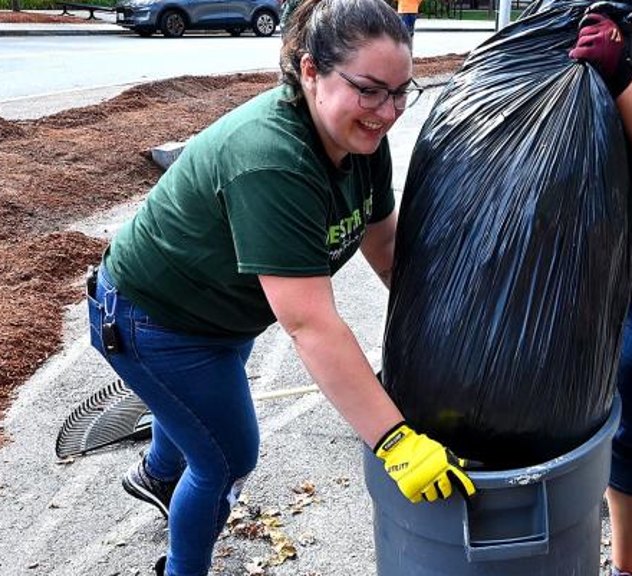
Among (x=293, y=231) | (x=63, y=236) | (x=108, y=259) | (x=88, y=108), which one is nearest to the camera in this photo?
(x=293, y=231)

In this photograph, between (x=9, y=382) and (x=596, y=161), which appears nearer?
(x=596, y=161)

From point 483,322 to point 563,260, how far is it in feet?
0.61

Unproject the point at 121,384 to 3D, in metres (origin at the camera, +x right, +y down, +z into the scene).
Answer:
(-0.81, 0.40, 3.37)

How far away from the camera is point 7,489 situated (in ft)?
9.17

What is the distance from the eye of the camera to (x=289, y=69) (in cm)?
175

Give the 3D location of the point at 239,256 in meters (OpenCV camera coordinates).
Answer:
(-0.16, -0.06, 1.63)

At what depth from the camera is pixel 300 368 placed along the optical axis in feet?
12.3

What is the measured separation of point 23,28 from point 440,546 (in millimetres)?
20537

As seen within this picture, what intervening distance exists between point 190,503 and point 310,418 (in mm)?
1250

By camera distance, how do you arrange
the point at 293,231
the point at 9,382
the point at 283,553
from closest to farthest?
the point at 293,231 < the point at 283,553 < the point at 9,382

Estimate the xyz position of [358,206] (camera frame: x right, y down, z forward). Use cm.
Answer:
(9, -19, 192)

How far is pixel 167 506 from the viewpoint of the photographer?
8.55 feet

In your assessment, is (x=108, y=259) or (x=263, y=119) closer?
(x=263, y=119)

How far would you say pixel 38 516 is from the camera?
105 inches

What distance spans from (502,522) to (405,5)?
52.7 feet

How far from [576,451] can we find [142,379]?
985 mm

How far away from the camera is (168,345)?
1.96m

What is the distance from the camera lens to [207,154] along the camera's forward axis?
1.77 metres

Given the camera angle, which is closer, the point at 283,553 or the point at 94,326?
the point at 94,326

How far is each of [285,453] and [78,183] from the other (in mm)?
3751

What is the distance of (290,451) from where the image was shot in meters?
3.10

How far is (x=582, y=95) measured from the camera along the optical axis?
5.43ft
